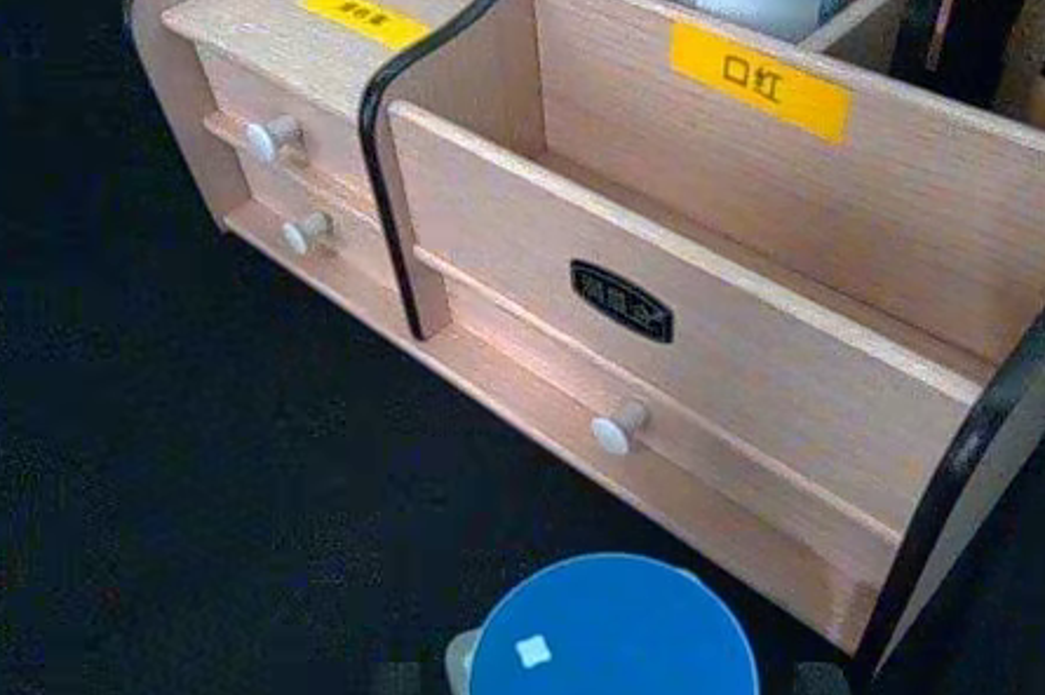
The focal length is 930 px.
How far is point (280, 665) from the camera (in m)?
0.236
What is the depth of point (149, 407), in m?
0.295
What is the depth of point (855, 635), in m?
0.222
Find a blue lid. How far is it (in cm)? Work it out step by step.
Location: (614, 675)
Opposite edges: (470, 693), (757, 693)
Size in the image = 757 - 470 = 287 px
Real size ≈ 5.2 cm
Distance from the camera = focal length * real size / size in the image = 930 * 5.2 / 287 = 16.9 cm
